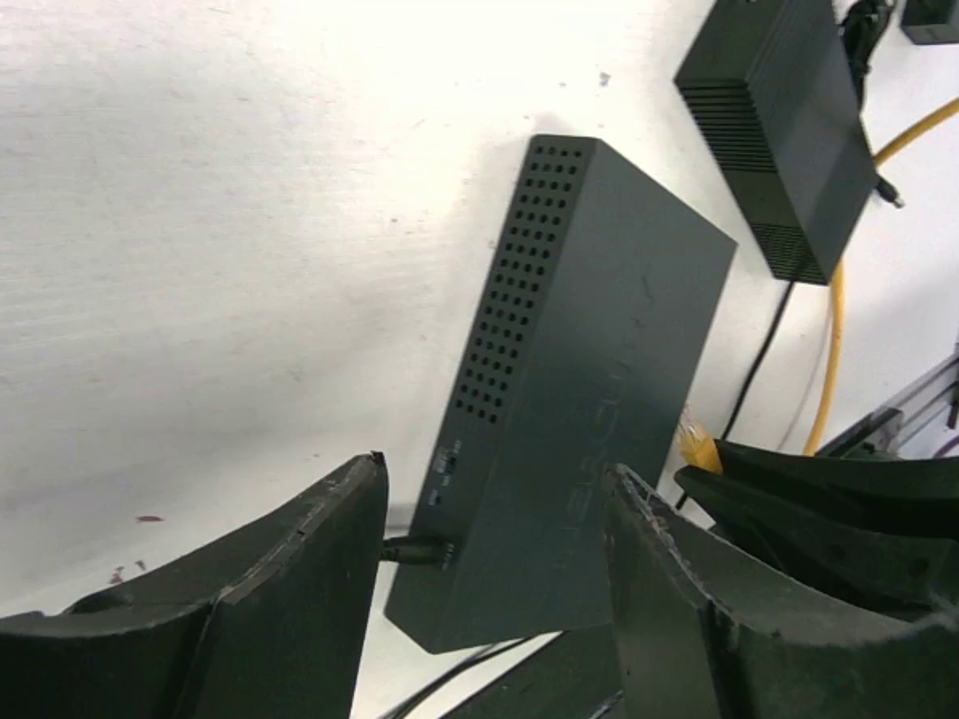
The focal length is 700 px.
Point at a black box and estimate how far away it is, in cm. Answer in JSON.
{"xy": [605, 280], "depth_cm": 21.4}
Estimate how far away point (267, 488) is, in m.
0.181
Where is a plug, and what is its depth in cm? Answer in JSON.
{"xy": [922, 31], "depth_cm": 37.6}
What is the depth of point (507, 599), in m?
0.226
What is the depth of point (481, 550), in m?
0.209
